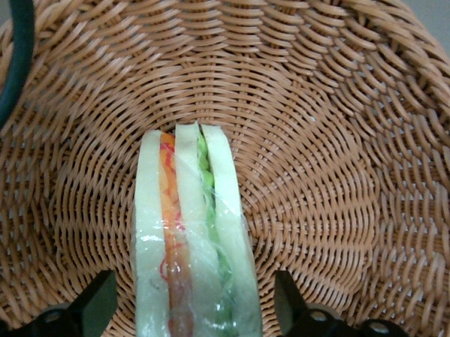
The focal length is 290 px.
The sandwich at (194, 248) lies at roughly 5 in from the camera.
